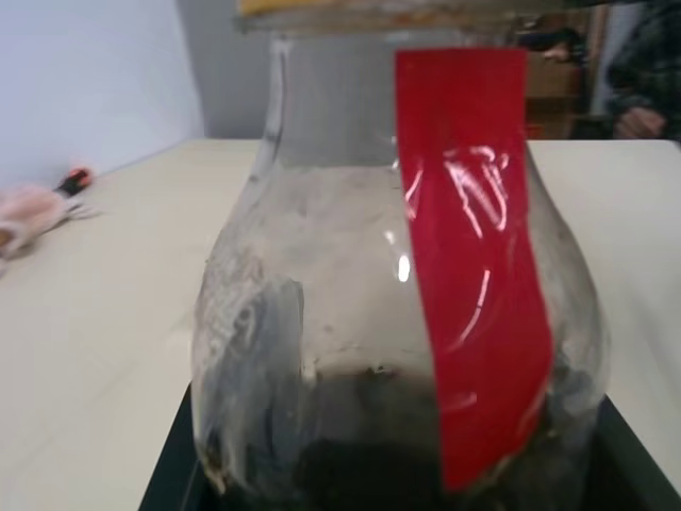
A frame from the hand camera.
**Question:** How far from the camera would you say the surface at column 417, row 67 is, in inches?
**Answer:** The depth is 3.7 in.

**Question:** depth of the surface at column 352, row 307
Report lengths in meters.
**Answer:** 0.080 m or so.

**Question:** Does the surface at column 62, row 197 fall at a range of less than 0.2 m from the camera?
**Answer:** no

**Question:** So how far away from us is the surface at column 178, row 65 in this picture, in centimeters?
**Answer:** It's 77.7 cm away.

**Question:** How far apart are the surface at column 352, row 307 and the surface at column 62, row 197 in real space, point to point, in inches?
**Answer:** That's roughly 21.2 in.

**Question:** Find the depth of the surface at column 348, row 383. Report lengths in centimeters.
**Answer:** Roughly 6.6 cm from the viewpoint.

